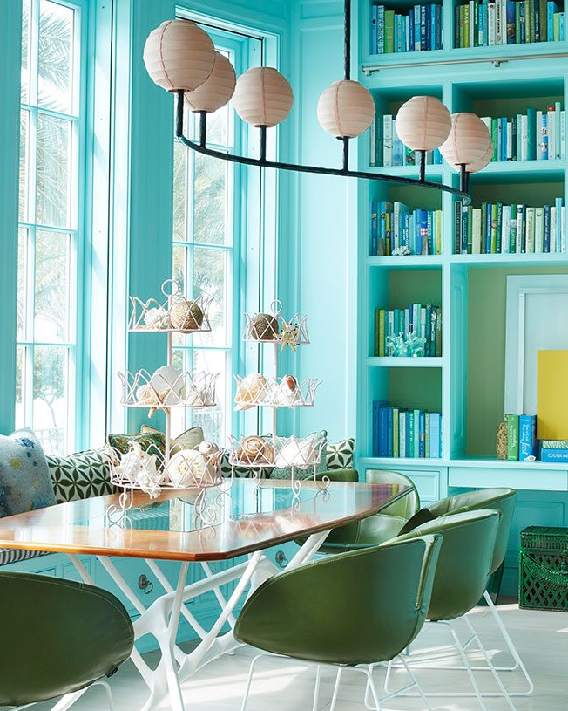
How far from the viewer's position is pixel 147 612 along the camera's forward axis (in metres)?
3.54

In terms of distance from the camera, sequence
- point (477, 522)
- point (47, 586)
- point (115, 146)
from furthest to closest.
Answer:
1. point (115, 146)
2. point (477, 522)
3. point (47, 586)

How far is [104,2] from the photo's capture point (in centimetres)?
577

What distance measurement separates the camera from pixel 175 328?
4139mm

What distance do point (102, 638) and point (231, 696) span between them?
1.59 meters

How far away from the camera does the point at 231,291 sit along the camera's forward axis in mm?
6426

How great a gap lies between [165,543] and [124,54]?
11.3 feet

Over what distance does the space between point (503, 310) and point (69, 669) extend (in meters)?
4.46

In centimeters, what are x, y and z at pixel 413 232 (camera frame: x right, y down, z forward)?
(75, -71, 648)

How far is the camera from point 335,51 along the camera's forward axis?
6587mm

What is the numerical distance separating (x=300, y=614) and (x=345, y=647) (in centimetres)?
16

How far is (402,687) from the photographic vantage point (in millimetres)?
4516

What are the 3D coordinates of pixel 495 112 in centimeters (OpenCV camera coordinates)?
(127, -146, 679)

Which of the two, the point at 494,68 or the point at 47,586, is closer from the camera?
the point at 47,586

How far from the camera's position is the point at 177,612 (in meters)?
3.37

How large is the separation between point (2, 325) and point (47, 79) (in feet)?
4.31

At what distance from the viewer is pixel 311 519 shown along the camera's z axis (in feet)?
11.9

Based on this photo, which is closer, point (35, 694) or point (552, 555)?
point (35, 694)

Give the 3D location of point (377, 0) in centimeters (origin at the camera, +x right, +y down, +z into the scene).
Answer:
(55, -209, 664)

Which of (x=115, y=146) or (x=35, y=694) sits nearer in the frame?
(x=35, y=694)

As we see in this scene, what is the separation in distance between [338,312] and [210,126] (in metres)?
1.29

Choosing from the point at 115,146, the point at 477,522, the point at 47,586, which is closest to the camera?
the point at 47,586

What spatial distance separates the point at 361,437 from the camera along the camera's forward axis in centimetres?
643
